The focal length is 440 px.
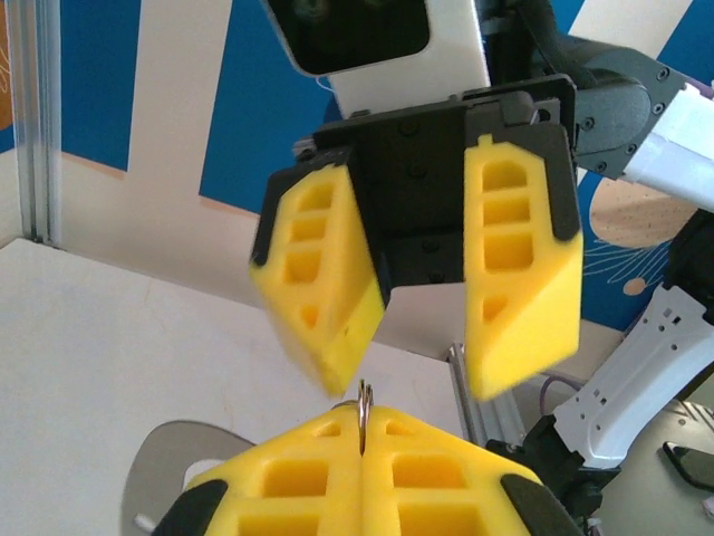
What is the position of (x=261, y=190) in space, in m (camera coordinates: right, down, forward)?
(-0.148, -0.118, 0.675)

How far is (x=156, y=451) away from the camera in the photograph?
0.46m

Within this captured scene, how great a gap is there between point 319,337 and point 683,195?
28.0cm

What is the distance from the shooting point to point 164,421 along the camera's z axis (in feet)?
1.60

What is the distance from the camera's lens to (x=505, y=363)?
89 mm

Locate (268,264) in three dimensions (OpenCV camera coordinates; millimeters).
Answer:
(-24, -1, 117)

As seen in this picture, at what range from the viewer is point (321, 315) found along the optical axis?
0.10 m

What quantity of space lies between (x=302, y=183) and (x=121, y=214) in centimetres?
68.0

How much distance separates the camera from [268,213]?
0.13m

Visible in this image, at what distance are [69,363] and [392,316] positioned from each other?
0.49m

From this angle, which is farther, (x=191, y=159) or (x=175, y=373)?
(x=191, y=159)

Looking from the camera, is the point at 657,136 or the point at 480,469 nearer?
the point at 480,469

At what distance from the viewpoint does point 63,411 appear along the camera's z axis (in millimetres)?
459

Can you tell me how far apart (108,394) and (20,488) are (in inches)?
4.64

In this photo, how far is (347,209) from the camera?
4.99 inches

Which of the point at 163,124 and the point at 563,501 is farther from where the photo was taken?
the point at 163,124

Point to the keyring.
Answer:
(364, 402)

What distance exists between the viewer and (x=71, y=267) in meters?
0.64
